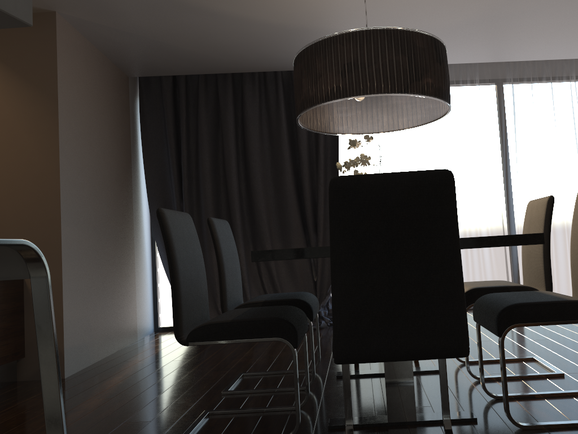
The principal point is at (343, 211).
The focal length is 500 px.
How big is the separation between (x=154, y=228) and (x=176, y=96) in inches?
53.8

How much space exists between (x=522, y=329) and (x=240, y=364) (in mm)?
2237

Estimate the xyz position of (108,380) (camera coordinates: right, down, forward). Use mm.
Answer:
(-1497, 1068, 3162)

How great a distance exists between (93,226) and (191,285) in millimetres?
2120

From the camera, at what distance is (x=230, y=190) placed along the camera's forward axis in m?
4.90

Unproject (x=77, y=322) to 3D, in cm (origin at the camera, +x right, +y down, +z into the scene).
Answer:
(-187, 77, 349)

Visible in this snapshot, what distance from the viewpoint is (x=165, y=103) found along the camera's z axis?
4.99 m

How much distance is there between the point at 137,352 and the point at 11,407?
137 centimetres

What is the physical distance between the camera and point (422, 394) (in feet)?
8.10

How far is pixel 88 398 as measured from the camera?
2.77 m

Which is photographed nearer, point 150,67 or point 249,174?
point 150,67

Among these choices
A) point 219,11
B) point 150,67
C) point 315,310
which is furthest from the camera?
point 150,67

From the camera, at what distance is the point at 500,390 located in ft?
8.06

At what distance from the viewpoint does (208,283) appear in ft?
15.7

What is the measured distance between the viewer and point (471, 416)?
6.82 feet

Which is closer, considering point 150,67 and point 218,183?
point 150,67

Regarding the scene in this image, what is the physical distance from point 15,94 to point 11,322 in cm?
154

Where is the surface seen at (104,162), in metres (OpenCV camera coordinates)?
(-1.98, -0.41, 4.11)

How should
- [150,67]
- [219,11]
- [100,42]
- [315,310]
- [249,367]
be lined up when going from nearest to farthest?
[315,310] < [249,367] < [219,11] < [100,42] < [150,67]

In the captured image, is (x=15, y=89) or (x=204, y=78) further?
(x=204, y=78)

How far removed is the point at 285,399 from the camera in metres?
2.52

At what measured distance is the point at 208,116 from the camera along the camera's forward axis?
503 cm

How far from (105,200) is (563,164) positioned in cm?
462
